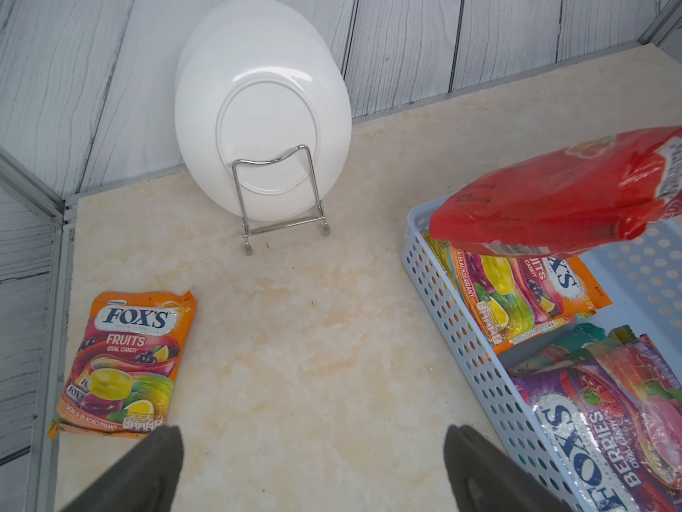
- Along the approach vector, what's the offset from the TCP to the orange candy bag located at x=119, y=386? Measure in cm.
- approximately 16.2 centimetres
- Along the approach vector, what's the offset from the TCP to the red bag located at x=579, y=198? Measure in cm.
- approximately 10.1 centimetres
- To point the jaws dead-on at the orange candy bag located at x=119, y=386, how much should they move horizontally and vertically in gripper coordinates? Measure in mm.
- 200 millimetres left; 157 millimetres down
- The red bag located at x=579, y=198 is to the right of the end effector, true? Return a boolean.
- true
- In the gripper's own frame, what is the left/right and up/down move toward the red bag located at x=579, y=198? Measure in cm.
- 15.7 centimetres right; 4.9 centimetres up
